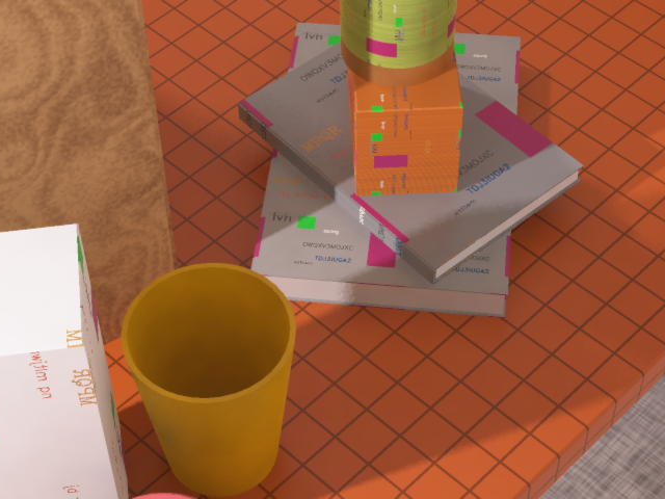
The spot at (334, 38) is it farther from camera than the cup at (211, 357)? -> Yes.
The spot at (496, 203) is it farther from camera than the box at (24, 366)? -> Yes.
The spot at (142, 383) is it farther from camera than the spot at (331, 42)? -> No.
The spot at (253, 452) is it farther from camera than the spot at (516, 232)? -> No.
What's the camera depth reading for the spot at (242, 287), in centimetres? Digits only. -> 83
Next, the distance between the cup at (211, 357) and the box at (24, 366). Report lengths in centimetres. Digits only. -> 19
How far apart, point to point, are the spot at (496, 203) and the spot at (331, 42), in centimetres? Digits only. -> 19
